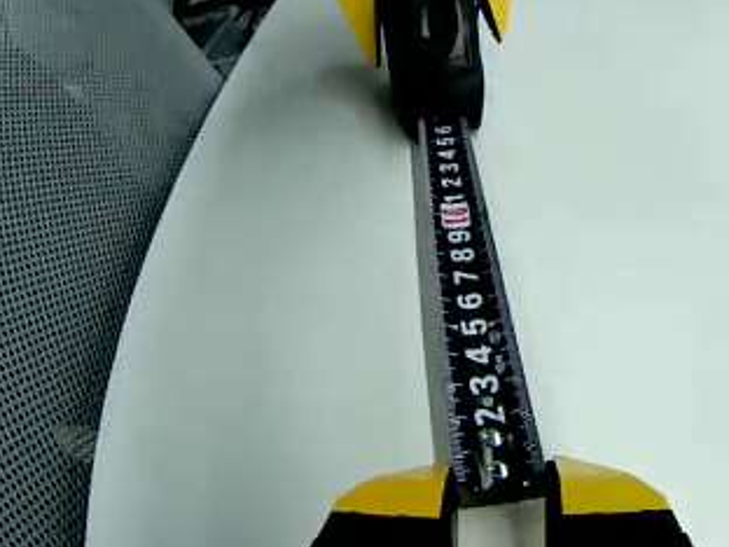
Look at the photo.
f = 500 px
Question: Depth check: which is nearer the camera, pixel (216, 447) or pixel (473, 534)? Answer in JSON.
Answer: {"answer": "pixel (473, 534)"}

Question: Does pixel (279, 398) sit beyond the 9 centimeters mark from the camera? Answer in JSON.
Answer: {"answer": true}

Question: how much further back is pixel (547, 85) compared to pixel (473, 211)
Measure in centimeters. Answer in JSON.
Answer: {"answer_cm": 7.0}

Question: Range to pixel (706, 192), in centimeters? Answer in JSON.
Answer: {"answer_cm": 17.3}

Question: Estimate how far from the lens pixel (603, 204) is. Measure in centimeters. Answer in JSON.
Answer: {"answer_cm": 18.4}

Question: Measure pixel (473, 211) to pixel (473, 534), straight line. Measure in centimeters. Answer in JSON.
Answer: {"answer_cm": 11.4}

